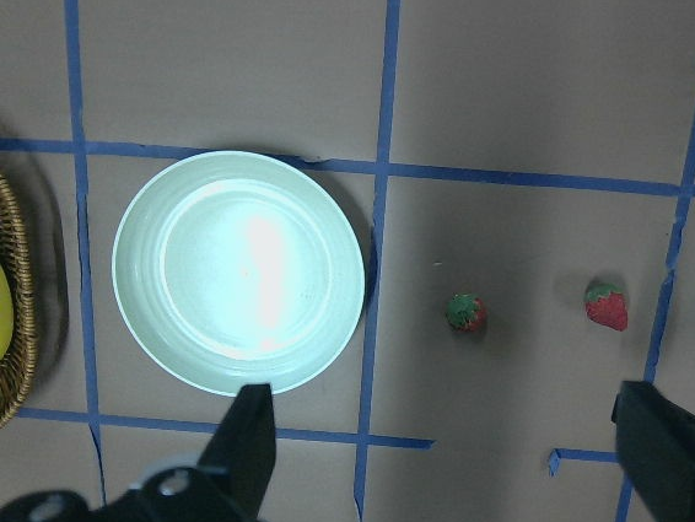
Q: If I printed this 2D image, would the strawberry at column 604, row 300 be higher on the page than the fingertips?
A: Yes.
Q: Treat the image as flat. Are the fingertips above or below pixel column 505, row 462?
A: In the image, the fingertips are above pixel column 505, row 462.
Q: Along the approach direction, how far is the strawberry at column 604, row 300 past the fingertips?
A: 281 mm.
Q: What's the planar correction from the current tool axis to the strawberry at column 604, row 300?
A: The gripper should go 137 mm to the right and 50 mm down.
